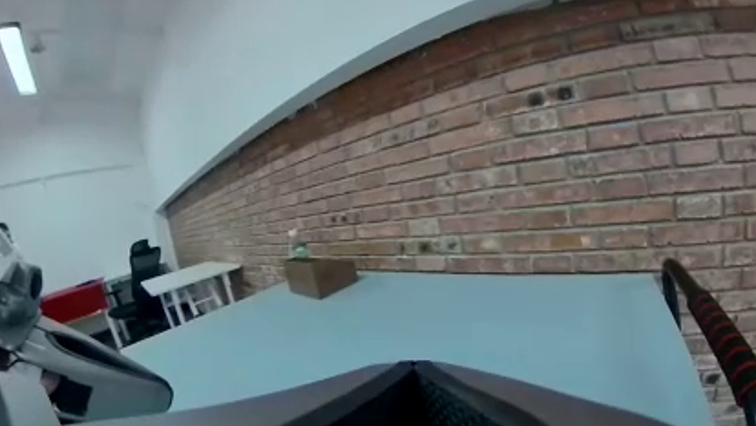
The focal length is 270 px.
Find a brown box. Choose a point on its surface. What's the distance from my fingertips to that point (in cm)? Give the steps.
Where the fingertips would meet: pixel (396, 359), depth ~ 10.7 cm
Brown box: pixel (315, 278), depth ~ 77.1 cm
Ahead = object depth - fingertip depth = 77.1 - 10.7 = 66.4 cm
Right of the fingertips ~ -28.0 cm
Down from the fingertips ~ 9.1 cm
Distance = sqrt(ahead**2 + right**2 + down**2) = sqrt(66.4**2 + (-28.0)**2 + 9.1**2) = 72.6 cm
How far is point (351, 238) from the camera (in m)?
1.025
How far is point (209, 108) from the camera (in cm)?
128.0
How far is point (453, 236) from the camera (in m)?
0.791
